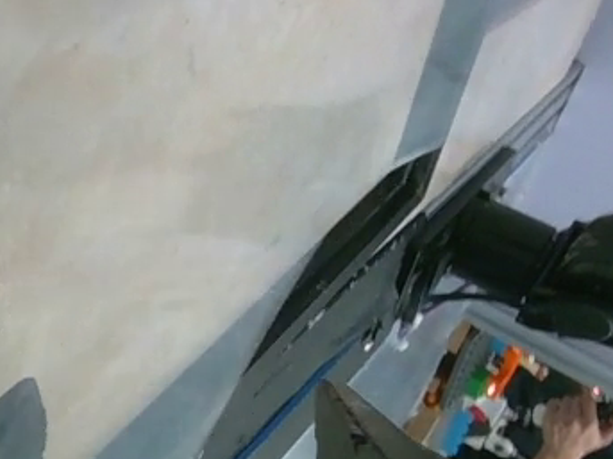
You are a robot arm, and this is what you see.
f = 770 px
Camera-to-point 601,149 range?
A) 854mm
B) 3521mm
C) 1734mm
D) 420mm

A

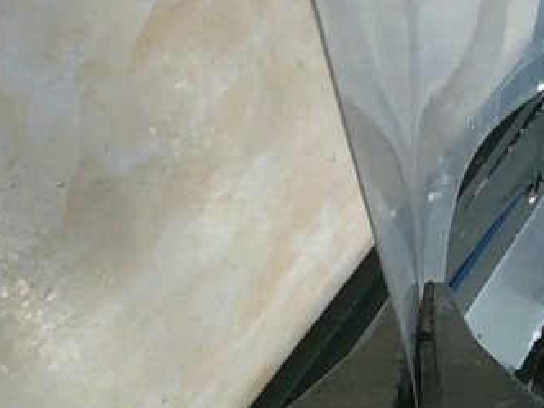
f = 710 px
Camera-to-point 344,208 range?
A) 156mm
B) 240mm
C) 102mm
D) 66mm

B

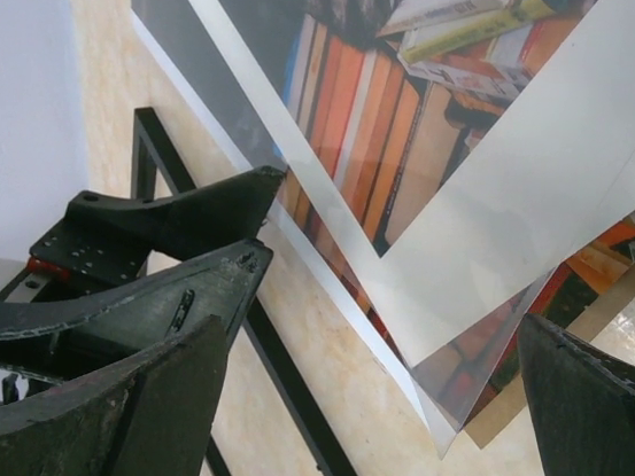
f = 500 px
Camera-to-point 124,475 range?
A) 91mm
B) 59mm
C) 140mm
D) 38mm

A

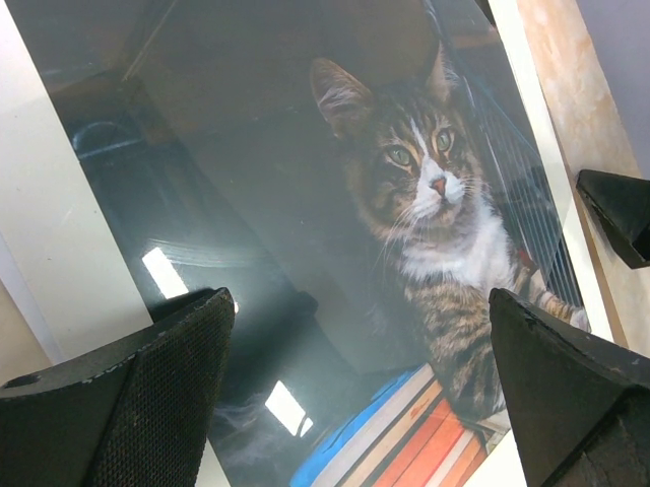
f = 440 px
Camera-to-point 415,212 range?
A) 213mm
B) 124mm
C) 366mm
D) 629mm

A

